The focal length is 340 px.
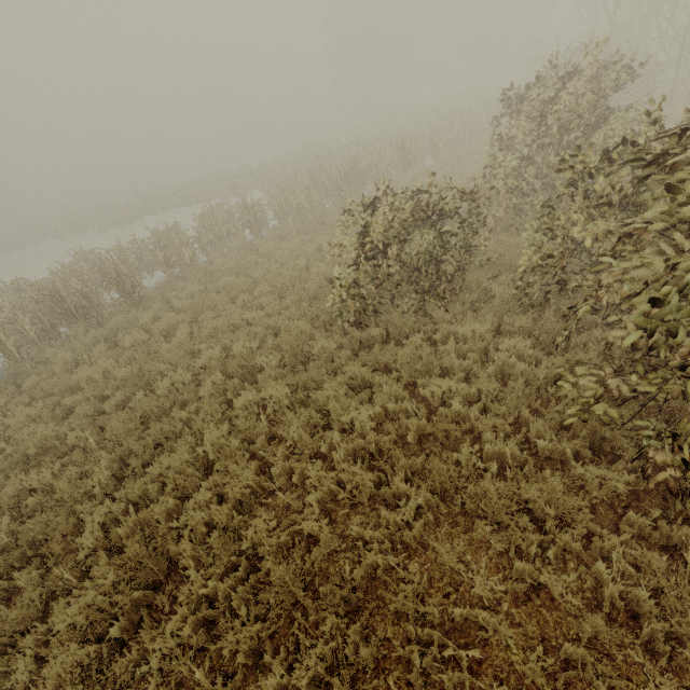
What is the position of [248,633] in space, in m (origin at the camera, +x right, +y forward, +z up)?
(-0.92, 3.29, -2.75)

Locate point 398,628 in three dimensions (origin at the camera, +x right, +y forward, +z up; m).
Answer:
(0.52, 3.37, -2.76)

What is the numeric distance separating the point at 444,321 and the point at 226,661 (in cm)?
586

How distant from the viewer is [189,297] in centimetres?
1132

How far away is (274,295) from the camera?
31.1 ft

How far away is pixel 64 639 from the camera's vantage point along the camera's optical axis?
12.3 feet

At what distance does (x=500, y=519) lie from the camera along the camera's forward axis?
12.3 ft

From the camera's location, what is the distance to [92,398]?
7.52 m

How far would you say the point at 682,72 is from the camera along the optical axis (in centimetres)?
1880

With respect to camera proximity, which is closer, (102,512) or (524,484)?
(524,484)

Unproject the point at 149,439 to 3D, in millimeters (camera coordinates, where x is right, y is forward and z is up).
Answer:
(-3199, 5641, -1542)

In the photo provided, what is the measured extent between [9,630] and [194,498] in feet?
7.52

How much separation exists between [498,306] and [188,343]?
7044 mm

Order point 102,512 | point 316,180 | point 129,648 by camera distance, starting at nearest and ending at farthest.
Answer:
point 129,648
point 102,512
point 316,180

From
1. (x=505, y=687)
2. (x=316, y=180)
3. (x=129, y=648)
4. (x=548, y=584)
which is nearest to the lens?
(x=505, y=687)

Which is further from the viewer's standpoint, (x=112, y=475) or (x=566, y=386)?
(x=112, y=475)

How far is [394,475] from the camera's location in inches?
178

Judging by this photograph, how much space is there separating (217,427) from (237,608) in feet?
9.66

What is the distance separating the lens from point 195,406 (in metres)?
6.61

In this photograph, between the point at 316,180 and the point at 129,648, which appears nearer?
the point at 129,648
